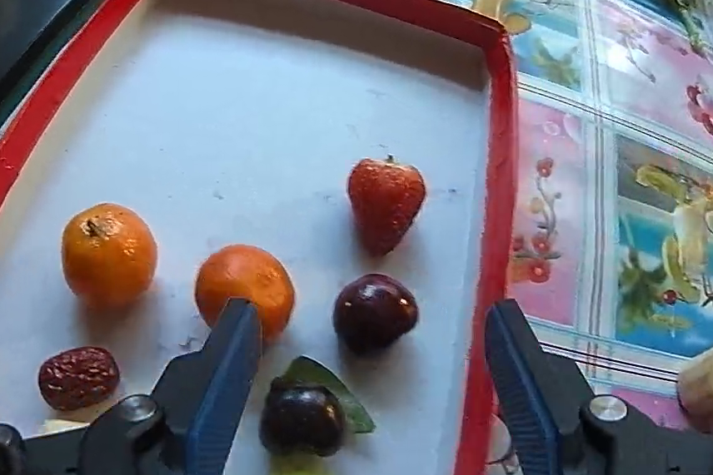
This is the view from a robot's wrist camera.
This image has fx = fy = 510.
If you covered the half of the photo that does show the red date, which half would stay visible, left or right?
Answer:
right
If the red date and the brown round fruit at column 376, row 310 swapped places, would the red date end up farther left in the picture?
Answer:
no
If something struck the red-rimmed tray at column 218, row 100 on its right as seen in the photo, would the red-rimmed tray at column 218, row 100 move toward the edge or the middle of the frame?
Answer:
the edge
